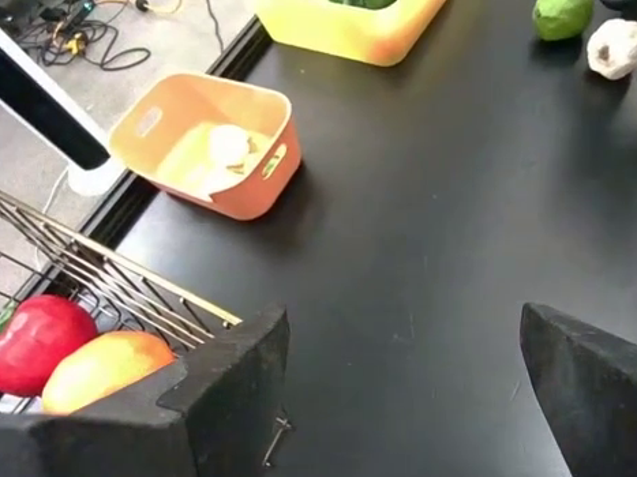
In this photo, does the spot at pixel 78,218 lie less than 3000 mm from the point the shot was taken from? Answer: yep
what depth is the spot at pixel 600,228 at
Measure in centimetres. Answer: Depth: 29.2 cm.
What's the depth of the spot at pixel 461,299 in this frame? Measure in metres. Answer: I'd estimate 0.299 m.
